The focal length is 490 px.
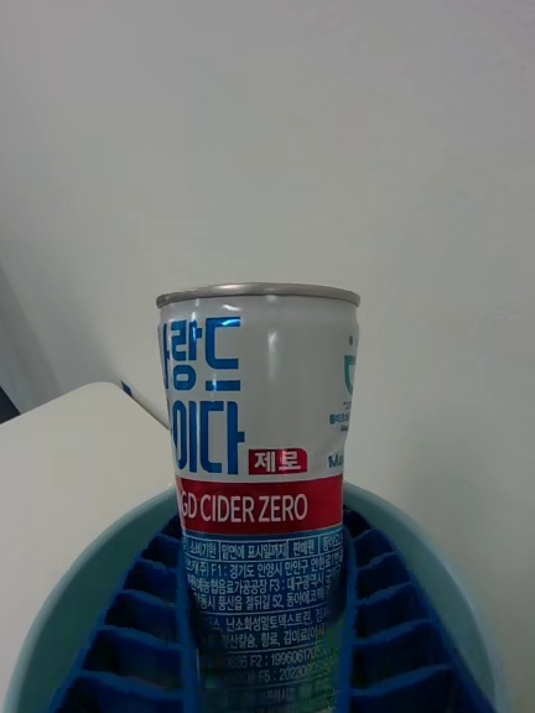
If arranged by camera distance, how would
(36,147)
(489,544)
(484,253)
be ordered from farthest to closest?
(36,147) > (489,544) > (484,253)

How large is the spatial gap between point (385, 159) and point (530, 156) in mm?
71

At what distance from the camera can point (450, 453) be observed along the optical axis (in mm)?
297

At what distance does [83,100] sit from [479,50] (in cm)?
38.9

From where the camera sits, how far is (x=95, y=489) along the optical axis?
53.0 centimetres

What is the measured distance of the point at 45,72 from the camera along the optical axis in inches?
19.64

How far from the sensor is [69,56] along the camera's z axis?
44.9 centimetres

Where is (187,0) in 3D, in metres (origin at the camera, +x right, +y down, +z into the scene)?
(-0.050, -0.223, 0.310)

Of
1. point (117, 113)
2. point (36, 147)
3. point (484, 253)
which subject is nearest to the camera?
point (484, 253)

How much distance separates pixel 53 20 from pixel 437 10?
39.1 centimetres

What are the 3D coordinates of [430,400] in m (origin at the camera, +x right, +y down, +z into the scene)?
(0.098, 0.027, 0.292)

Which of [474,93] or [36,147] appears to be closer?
[474,93]

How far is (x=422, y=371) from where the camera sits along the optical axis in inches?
11.35

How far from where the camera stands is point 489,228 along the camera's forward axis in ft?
0.73

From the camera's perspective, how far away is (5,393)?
217.8 cm

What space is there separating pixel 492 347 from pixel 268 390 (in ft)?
0.60

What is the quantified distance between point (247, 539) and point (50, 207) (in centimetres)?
66.2

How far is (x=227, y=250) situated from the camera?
0.39m

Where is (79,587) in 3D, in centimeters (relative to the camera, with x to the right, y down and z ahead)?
(-7.8, 9.7, 19.8)

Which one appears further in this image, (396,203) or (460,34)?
(396,203)

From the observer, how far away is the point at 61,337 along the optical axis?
2.951 ft

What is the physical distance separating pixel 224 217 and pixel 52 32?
272 mm
